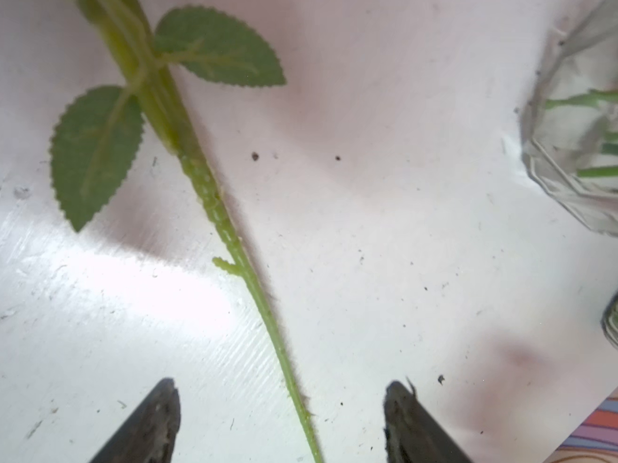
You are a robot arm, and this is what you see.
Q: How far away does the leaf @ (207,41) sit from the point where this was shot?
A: 0.092 meters
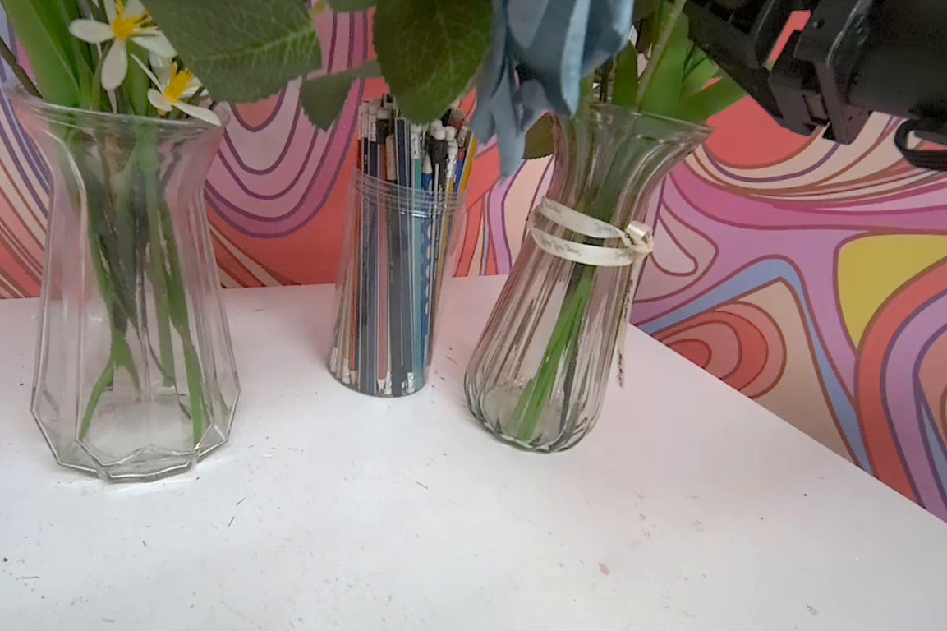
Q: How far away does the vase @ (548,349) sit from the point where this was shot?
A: 0.372 meters
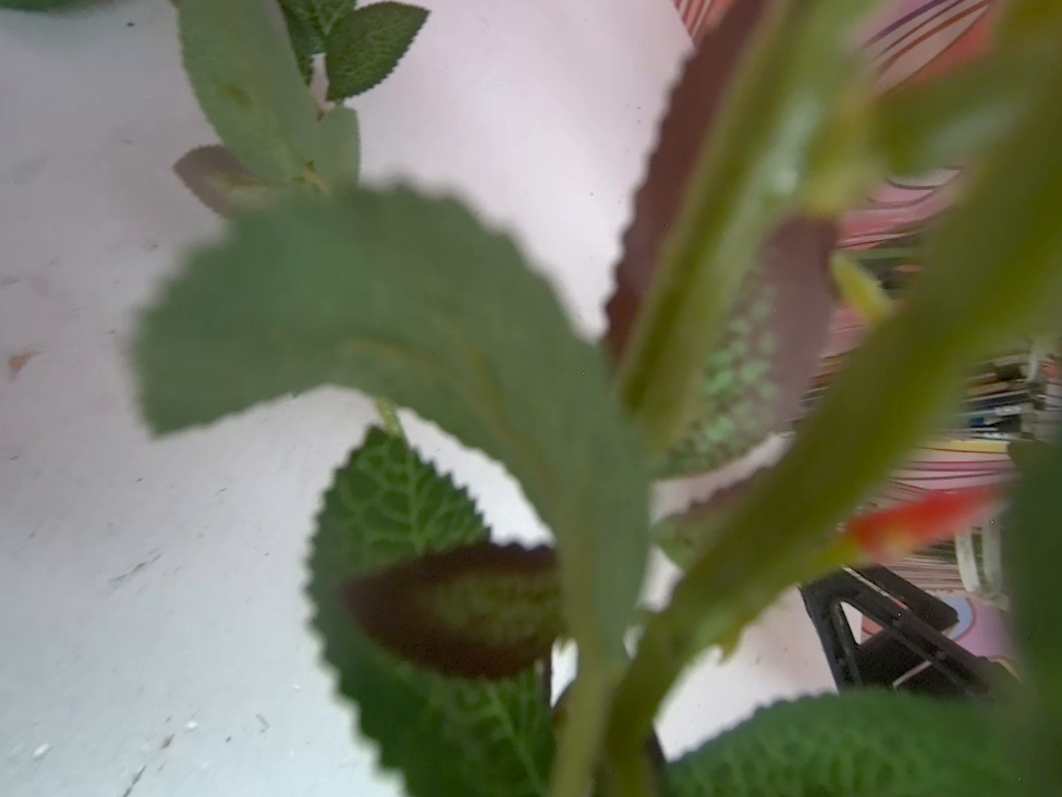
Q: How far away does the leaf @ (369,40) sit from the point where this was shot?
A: 0.156 meters
